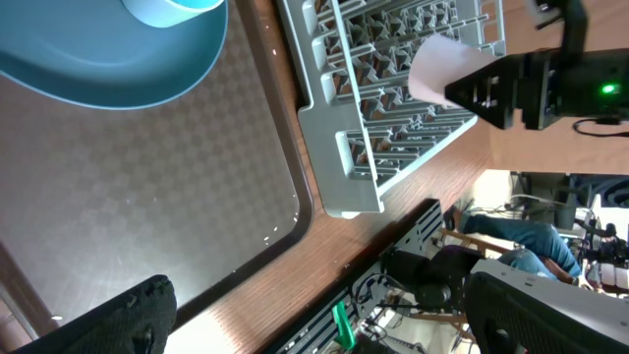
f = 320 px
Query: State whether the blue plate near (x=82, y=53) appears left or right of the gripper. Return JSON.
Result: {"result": "left"}
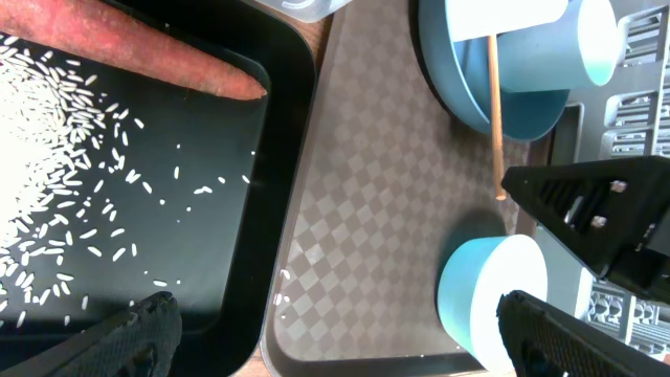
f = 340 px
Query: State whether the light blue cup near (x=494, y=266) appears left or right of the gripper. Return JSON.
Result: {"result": "right"}
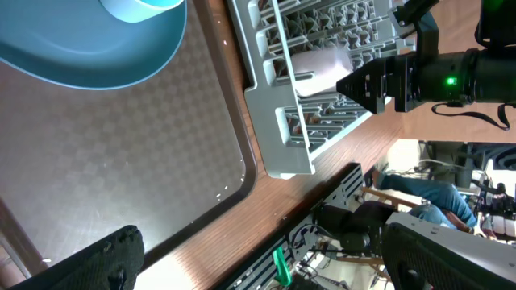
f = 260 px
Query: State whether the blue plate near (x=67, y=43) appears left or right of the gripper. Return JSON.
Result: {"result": "left"}
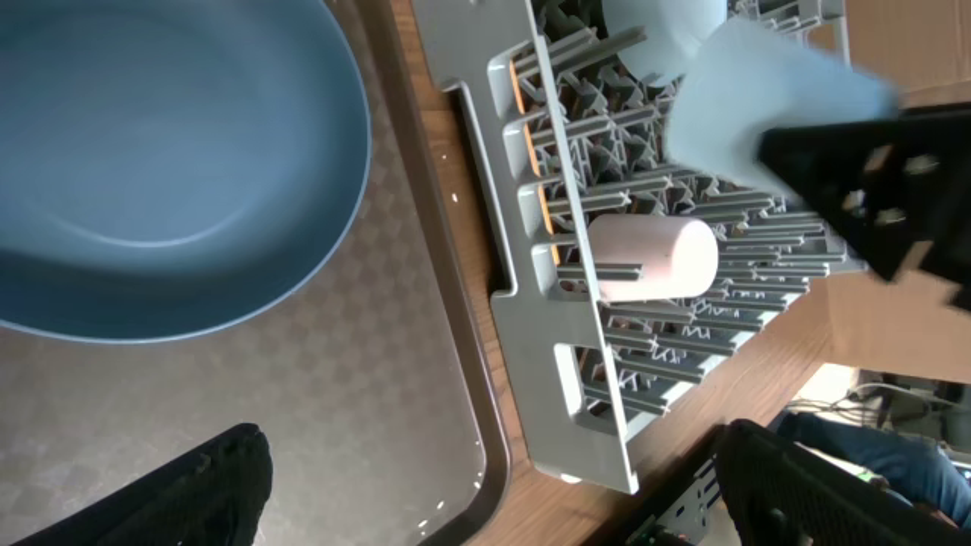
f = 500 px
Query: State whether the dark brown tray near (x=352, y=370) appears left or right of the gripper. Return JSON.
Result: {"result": "left"}
